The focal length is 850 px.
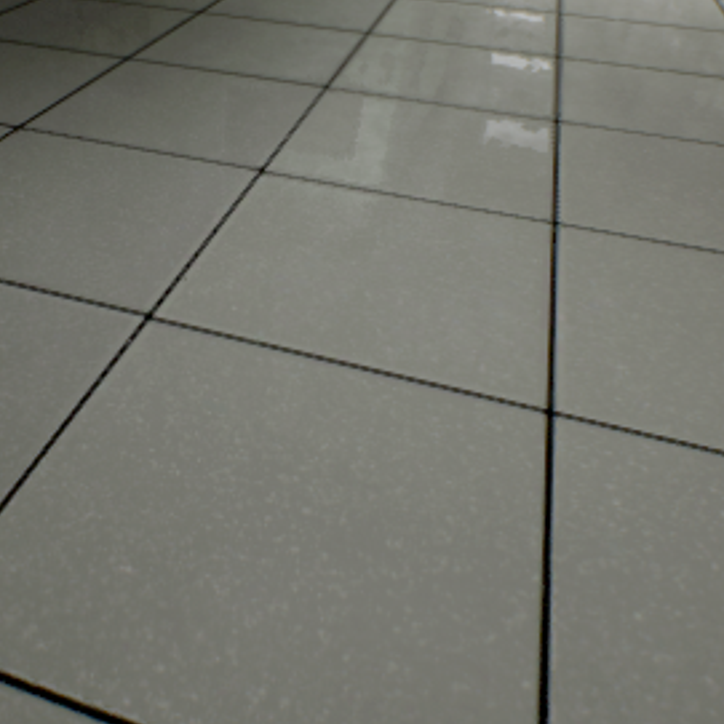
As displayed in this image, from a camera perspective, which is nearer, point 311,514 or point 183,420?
point 311,514

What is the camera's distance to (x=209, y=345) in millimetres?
1060

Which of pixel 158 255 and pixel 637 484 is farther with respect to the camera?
pixel 158 255

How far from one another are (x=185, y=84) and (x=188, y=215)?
64cm

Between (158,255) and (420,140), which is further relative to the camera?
(420,140)

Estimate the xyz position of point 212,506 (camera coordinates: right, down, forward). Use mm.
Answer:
(-151, 136, 855)

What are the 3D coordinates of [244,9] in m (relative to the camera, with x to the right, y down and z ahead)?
(-0.35, -1.05, 2.40)

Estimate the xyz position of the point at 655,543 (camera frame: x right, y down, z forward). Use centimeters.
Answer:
(27, 16, 91)

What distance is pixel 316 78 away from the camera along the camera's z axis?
1.94 metres

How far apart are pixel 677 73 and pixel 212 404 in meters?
1.75

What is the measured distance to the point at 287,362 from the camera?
3.46 feet

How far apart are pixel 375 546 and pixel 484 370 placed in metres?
0.33

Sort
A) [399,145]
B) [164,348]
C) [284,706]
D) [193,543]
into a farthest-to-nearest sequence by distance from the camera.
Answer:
[399,145]
[164,348]
[193,543]
[284,706]

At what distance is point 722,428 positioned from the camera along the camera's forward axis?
107cm

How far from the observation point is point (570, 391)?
1085mm

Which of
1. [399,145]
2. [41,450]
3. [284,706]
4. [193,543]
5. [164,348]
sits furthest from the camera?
[399,145]

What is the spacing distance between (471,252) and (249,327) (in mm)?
406

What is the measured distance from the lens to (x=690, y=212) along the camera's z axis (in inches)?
60.5

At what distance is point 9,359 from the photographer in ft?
3.23

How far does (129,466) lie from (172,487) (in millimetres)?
53

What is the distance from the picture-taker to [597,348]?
1.17 meters

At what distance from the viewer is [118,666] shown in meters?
0.71

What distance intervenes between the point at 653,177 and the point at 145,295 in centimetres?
100
